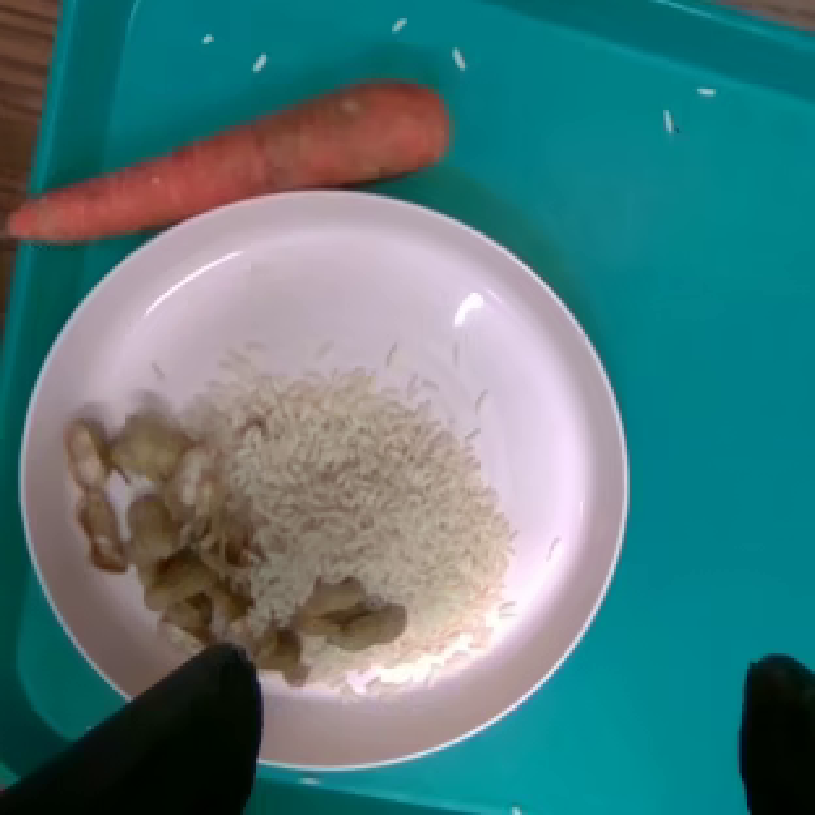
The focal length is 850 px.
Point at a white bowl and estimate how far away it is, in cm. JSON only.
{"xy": [312, 278], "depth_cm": 26.4}
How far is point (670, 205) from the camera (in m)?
0.278
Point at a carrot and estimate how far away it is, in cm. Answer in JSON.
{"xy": [364, 134], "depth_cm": 23.9}
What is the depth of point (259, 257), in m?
0.259
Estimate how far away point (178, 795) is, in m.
0.073
